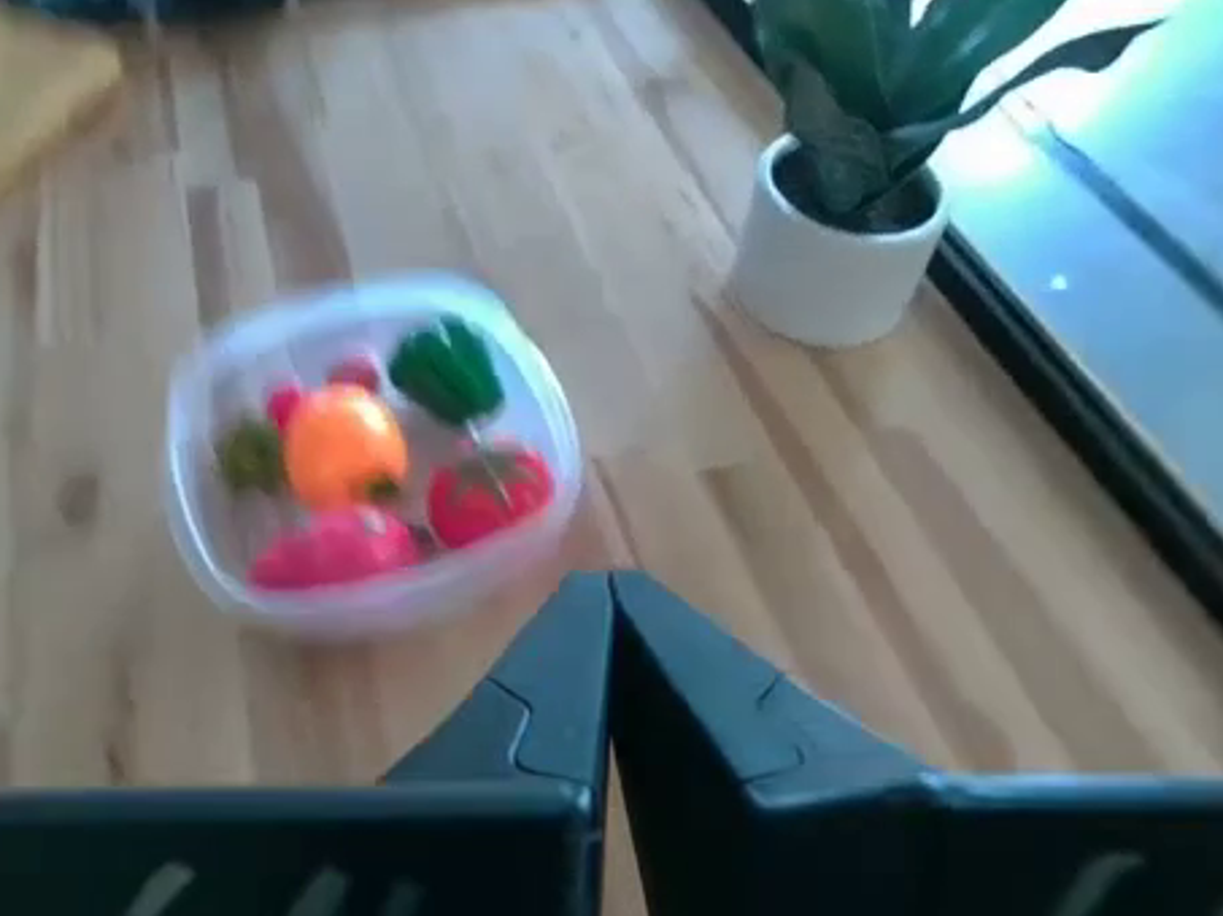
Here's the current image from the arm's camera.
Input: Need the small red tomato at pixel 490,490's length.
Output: I make the small red tomato at pixel 490,490 about 5.7 centimeters.
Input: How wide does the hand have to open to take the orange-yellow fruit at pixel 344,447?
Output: About 5.1 centimeters.
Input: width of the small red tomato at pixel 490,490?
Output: 3.5 centimeters or so.
